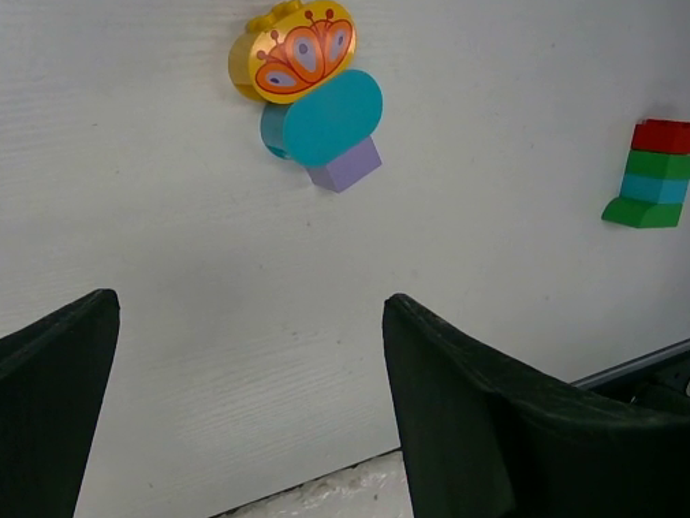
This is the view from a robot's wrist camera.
Prompt: If a wiper moved leftward across the whole photo, which would it pass later, the lilac brick at (361, 159) or the green brick at (637, 213)?
Response: The lilac brick.

Prompt: To drag a cursor across this photo from the green brick at (637, 213) to the lilac brick at (361, 159), which way would you move the mouse, right or left?
Response: Left.

